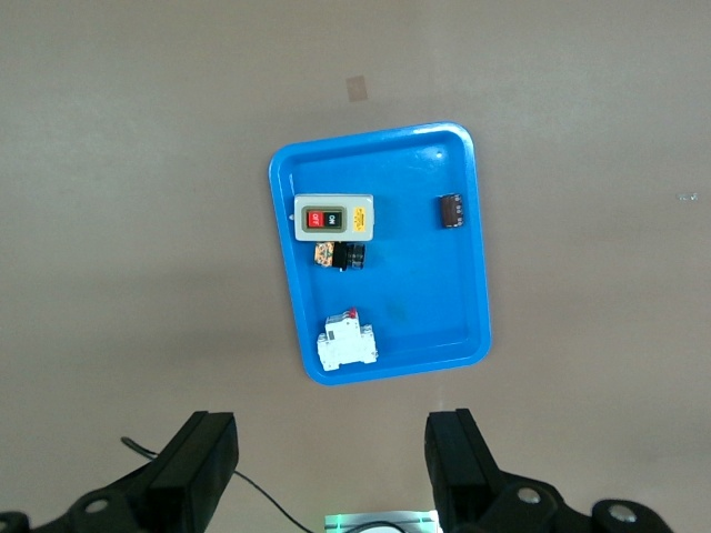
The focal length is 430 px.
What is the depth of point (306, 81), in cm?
54.1
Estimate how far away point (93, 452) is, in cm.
64.6
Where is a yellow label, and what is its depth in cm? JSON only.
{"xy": [359, 213], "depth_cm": 52.7}
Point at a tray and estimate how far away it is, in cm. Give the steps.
Position in the image: (418, 289)
Edge pixels: (367, 134), (403, 374)
Size in the image = sqrt((403 - 367)^2 + (374 - 134)^2) = 243 px
Actual size: about 32.5 cm
Depth = focal length * actual size / size in the image = 430 * 32.5 / 243 = 57.5 cm
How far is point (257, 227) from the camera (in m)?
0.58
